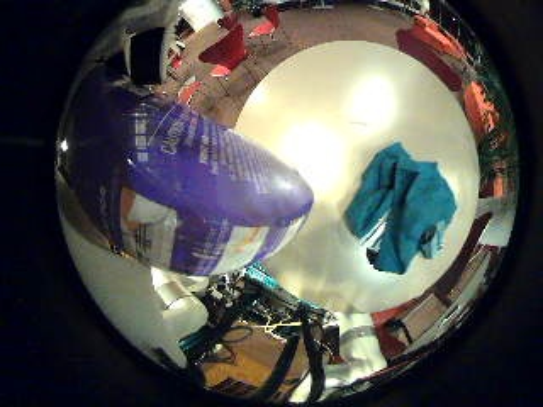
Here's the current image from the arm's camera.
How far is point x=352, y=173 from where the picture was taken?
27.3 cm.
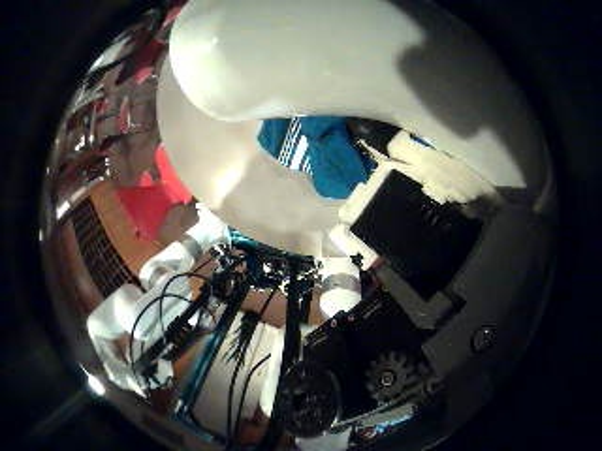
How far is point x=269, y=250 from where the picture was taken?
51.4 cm.
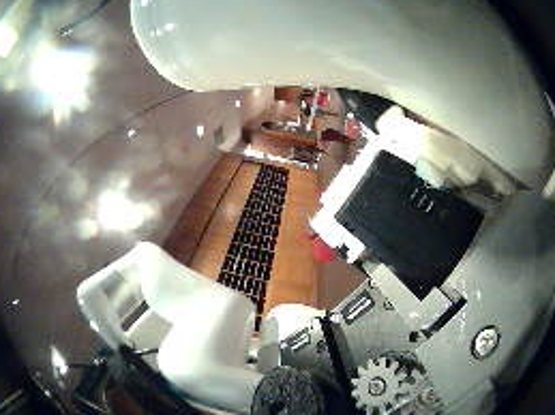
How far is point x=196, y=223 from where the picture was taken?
349.3 cm.
